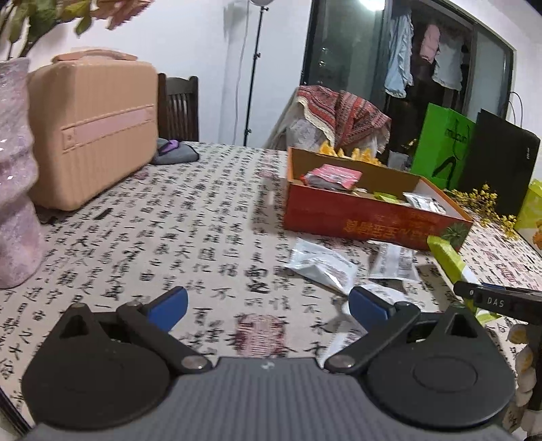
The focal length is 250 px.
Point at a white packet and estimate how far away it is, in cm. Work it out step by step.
Pixel: (318, 264)
Edge pixels: (292, 251), (355, 280)
Span in pixels = √((355 − 292)² + (280 − 251)²) = 69 px
Actual span ≈ 8.3 cm
Depth = focal length × actual span / span in pixels = 250 × 8.3 / 69 = 30.1 cm
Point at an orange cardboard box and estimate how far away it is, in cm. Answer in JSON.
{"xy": [313, 210], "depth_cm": 34.0}
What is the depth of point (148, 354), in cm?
5.8
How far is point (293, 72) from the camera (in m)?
1.698
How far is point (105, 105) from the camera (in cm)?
31.3
